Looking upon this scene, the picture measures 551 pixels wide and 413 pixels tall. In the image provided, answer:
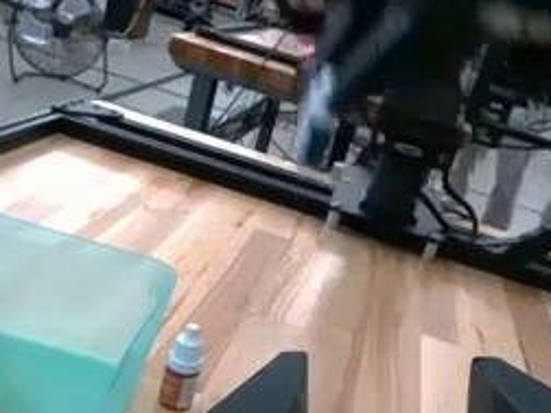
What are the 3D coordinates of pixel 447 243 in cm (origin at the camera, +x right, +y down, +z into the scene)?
(18.6, 4.0, 75.2)

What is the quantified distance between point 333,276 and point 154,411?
0.280 meters

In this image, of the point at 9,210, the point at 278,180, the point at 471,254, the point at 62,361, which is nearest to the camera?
the point at 62,361

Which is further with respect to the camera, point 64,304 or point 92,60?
point 92,60

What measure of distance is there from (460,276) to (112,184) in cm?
35.7

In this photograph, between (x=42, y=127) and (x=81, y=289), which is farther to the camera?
(x=42, y=127)

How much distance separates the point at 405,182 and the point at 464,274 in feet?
0.374

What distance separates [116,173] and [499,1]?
488 mm

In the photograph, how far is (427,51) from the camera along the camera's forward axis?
0.348 m

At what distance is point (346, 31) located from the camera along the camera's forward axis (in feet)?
1.165

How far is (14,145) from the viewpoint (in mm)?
724

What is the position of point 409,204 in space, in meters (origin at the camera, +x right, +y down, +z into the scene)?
(0.143, -0.002, 0.745)

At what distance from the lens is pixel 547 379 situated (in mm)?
536

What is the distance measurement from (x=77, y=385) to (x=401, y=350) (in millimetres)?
241

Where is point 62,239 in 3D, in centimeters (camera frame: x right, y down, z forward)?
(-11.5, 1.9, 39.6)

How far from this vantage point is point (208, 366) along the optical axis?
428 mm

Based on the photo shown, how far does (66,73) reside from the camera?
411.8 cm

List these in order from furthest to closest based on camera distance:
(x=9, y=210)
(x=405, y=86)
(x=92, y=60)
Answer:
(x=92, y=60) → (x=9, y=210) → (x=405, y=86)

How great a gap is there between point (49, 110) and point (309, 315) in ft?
1.469

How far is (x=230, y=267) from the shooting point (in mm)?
586

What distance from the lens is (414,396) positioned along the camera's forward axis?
45.8cm

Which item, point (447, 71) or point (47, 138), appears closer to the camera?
point (447, 71)

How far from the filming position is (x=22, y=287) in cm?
40.5
